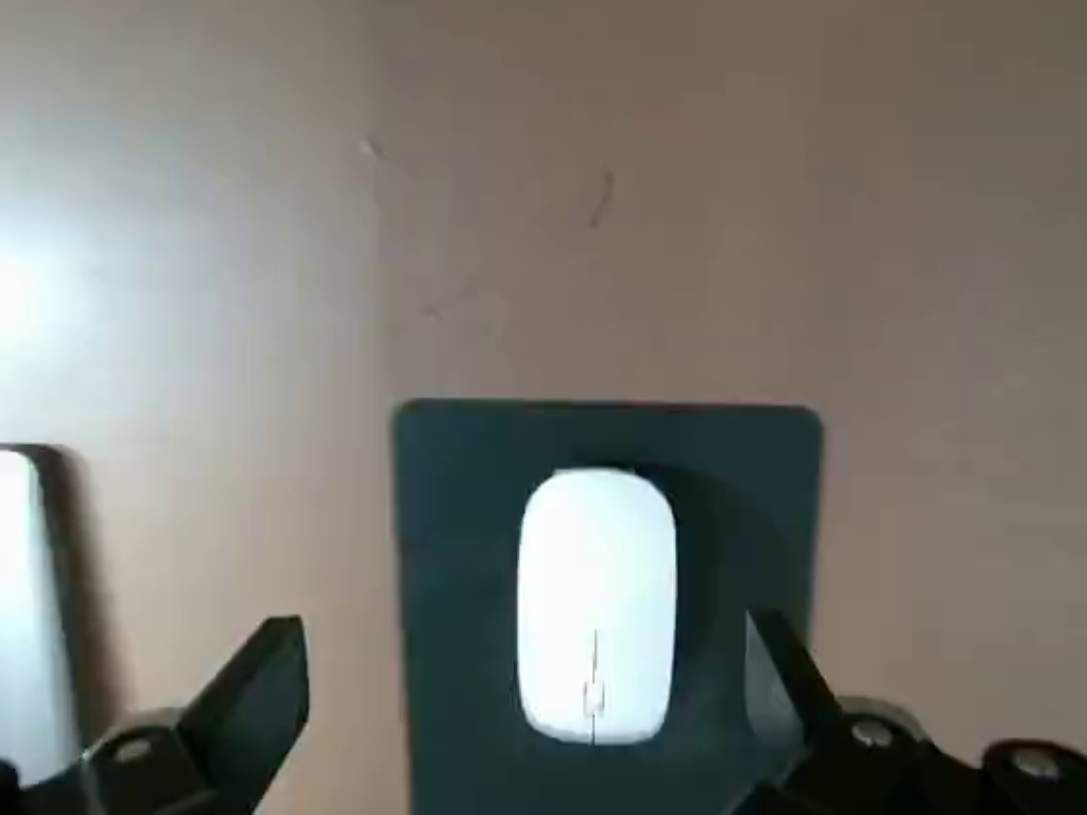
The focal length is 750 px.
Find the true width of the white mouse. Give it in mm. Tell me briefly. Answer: Something like 58mm.
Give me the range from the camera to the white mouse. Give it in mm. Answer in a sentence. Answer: I'd say 273mm.
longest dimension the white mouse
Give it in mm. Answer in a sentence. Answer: That's around 107mm.
